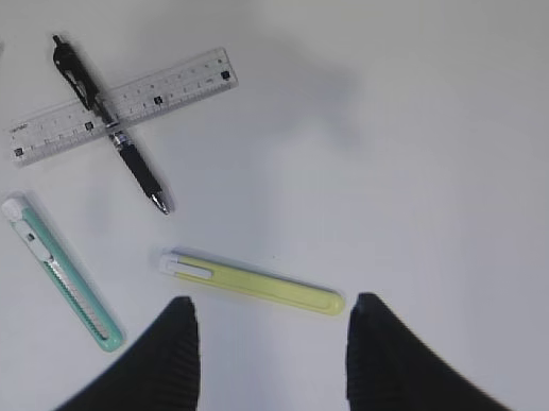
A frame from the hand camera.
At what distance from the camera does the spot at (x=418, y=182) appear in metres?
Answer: 0.354 m
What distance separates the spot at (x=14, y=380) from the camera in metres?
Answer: 0.378 m
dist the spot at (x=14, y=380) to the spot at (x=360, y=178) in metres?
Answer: 0.285 m
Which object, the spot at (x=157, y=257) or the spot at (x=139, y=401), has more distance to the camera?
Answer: the spot at (x=157, y=257)
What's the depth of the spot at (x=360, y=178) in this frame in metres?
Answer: 0.357 m
